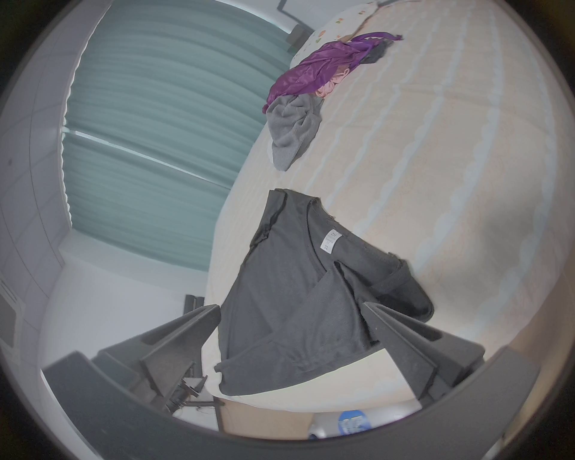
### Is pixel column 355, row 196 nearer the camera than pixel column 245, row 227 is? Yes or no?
yes

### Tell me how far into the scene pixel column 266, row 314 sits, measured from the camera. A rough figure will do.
28cm

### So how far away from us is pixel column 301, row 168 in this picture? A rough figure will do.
35cm

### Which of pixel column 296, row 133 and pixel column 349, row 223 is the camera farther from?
pixel column 296, row 133

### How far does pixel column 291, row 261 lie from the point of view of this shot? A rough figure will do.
27cm

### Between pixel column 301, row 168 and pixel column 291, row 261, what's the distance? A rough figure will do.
21cm

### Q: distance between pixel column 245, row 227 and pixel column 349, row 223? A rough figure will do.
45cm

